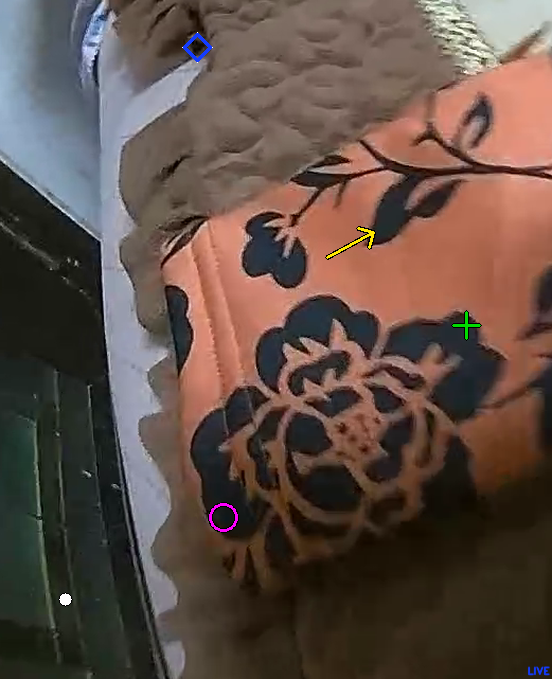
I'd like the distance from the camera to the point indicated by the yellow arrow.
6.9 in
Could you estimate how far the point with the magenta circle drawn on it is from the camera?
6.2 in
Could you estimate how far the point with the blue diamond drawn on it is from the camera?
11.9 in
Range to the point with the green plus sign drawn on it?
5.8 in
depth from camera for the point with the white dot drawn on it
21.5 in
